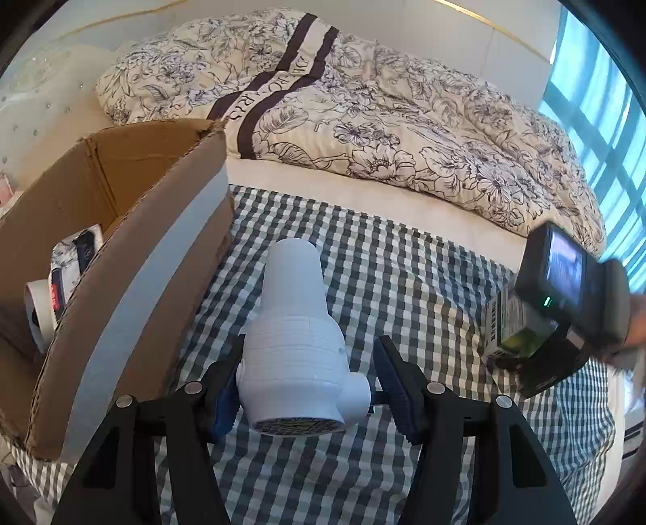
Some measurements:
How far do you reckon the spot at (326, 485) is from the spot at (482, 187) (centimeters)? A rough figure will do. 46
What's the camera's distance to the spot at (477, 396) (centimeters)? A rough figure will do. 20
Straight-line distance, the spot at (337, 122) to the spot at (240, 328) (centimeters)? A rough figure will do. 39
In three-dimensional space, how far apart are the spot at (477, 396) and the spot at (514, 354) (centimeters)? A rough figure will do. 6
If I'm looking through this camera, how far away is the spot at (482, 187) (centimeters)? A rough figure will do. 34
The spot at (469, 210) vs the spot at (514, 354), which is nearer the lens? spot at (514, 354)
The spot at (240, 328) is how far from the camera (centimeters)? A rough figure will do. 22
